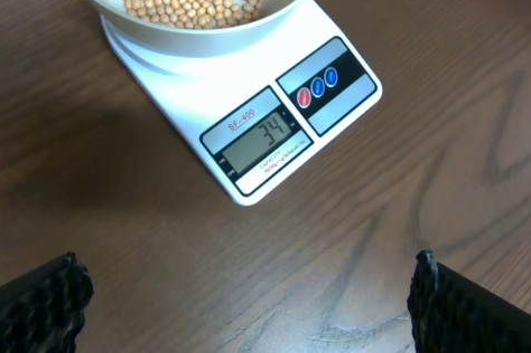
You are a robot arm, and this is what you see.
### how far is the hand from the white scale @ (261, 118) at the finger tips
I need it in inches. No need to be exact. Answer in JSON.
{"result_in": 7}

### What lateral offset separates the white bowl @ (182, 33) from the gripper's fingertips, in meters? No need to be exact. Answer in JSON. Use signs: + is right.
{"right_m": -0.04}

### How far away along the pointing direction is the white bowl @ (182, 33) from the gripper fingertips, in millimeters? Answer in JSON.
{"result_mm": 129}

